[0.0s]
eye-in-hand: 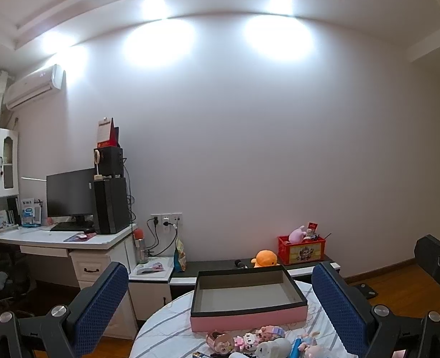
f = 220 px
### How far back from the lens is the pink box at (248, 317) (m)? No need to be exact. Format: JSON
{"answer_m": 0.4}

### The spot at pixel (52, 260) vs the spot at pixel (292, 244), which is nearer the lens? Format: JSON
{"answer": "spot at pixel (292, 244)"}

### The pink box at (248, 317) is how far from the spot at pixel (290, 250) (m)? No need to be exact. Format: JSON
{"answer_m": 1.1}

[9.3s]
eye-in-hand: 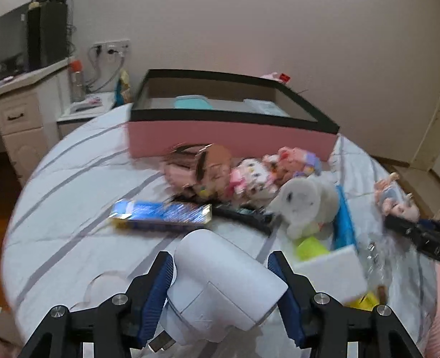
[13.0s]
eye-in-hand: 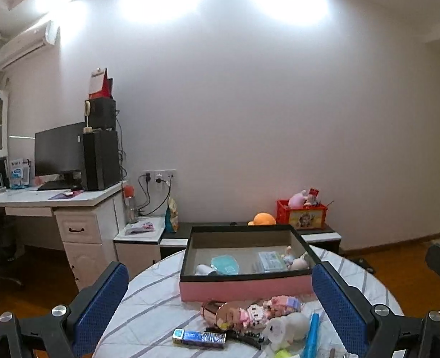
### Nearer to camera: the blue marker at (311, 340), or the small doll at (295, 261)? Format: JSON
{"answer": "blue marker"}

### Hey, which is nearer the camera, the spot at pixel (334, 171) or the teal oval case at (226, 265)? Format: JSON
{"answer": "teal oval case at (226, 265)"}

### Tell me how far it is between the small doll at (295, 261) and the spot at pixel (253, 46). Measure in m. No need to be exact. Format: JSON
{"answer_m": 1.5}

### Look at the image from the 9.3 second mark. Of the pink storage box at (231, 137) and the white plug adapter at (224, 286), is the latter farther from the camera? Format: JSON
{"answer": false}

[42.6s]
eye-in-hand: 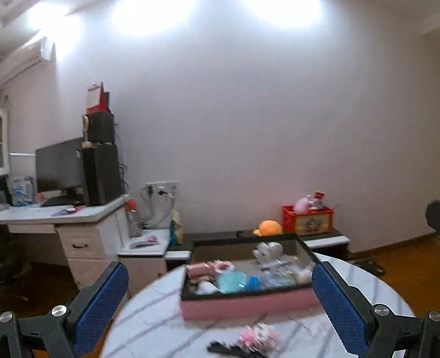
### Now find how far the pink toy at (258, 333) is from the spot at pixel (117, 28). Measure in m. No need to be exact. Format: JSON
{"answer_m": 2.0}

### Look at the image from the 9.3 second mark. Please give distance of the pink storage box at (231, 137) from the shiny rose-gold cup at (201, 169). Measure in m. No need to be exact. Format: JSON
{"answer_m": 0.1}

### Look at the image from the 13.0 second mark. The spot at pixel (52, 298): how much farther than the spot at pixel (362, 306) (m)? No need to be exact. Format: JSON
{"answer_m": 1.0}

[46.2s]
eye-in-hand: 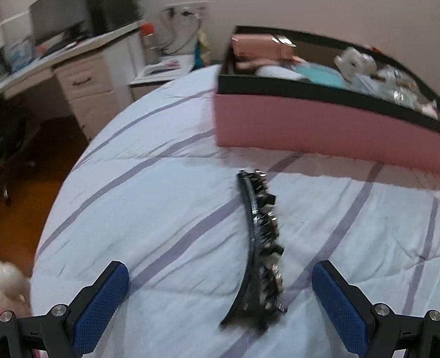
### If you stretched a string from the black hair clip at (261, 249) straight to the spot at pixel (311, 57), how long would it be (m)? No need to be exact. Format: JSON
{"answer_m": 0.3}

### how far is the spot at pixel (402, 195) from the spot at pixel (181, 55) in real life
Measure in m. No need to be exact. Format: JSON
{"answer_m": 1.3}

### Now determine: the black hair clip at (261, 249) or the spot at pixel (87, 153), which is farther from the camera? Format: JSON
{"answer": "spot at pixel (87, 153)"}

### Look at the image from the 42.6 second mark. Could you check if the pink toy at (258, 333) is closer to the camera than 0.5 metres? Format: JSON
{"answer": true}

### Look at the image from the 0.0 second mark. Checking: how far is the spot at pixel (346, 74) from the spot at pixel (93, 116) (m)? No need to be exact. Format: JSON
{"answer_m": 2.3}

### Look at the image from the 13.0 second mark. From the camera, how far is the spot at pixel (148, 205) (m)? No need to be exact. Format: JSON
{"answer_m": 1.6}

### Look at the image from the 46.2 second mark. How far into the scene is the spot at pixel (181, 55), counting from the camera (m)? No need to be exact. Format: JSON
{"answer_m": 1.2}

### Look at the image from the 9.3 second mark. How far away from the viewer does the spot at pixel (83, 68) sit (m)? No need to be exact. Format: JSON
{"answer_m": 1.1}

